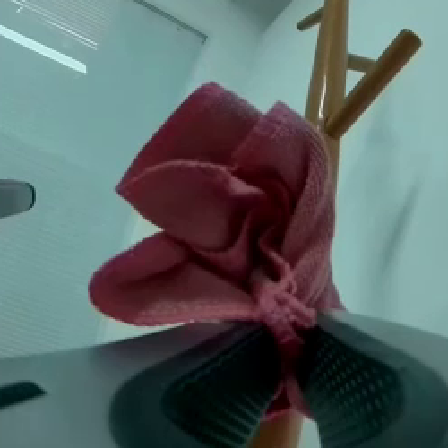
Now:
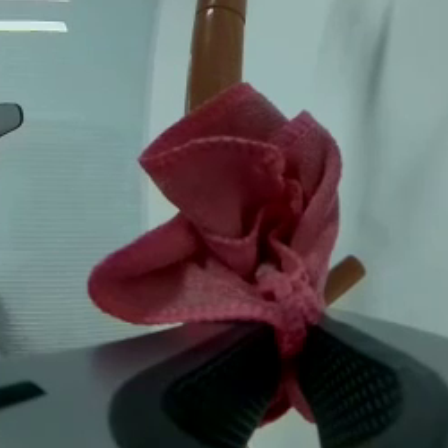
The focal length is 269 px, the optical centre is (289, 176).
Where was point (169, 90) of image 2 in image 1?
hidden
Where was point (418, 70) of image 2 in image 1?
[435, 255]
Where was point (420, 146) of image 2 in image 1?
[426, 324]
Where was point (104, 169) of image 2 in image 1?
[82, 233]
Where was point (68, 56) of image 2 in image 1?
[82, 108]
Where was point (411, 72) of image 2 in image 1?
[428, 255]
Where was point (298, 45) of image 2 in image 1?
hidden
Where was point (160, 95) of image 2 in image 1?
hidden
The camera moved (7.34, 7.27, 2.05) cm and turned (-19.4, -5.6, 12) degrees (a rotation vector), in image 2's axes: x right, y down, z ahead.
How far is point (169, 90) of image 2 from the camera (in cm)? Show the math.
In image 1: hidden, so can't triangulate
Depth ≈ 100.7 cm
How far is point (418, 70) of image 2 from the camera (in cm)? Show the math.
In image 1: (435, 255)
Lens distortion: too large to triangulate
Depth ≈ 27.9 cm
